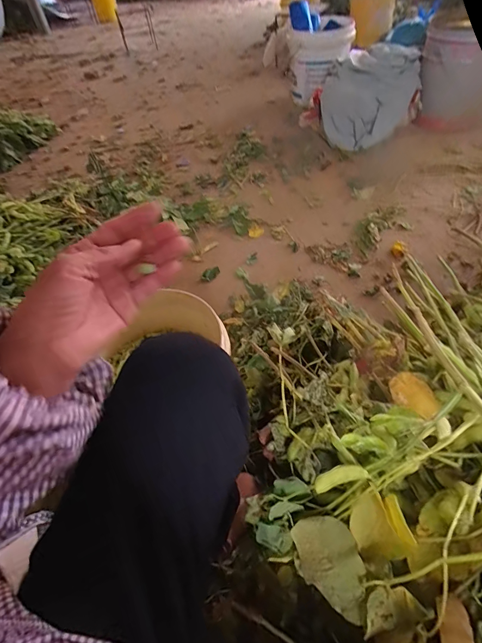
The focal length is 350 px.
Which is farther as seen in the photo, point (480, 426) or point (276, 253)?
point (276, 253)

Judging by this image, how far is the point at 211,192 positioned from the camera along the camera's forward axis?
4.095ft

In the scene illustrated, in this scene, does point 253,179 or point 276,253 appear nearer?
point 276,253

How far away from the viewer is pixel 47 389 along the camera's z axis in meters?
0.24

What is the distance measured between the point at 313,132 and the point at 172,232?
1375mm

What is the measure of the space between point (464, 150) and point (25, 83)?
2.25m

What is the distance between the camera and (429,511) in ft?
0.96

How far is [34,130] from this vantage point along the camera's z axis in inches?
61.25

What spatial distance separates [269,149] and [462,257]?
2.881ft

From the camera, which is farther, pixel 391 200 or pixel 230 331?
pixel 391 200

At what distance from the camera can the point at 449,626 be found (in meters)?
0.27

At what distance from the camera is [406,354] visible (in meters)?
0.42

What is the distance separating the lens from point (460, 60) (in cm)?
123.2

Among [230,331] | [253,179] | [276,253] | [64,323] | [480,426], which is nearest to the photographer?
[64,323]

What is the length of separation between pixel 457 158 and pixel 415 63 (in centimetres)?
42.5

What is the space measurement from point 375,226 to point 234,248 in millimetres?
415

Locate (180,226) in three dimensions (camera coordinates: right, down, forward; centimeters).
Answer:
(-18.7, -29.3, 107.8)

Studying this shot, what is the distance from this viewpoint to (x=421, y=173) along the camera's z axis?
1.14 metres

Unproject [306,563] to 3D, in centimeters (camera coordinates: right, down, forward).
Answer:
(6.1, 22.7, 32.8)

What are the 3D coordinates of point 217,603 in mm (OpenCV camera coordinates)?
(-32, 375, 466)

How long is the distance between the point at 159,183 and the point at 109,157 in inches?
14.06

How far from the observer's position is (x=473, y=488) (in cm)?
25.5

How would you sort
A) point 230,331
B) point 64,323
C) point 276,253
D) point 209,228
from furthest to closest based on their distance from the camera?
point 209,228 > point 276,253 > point 230,331 > point 64,323
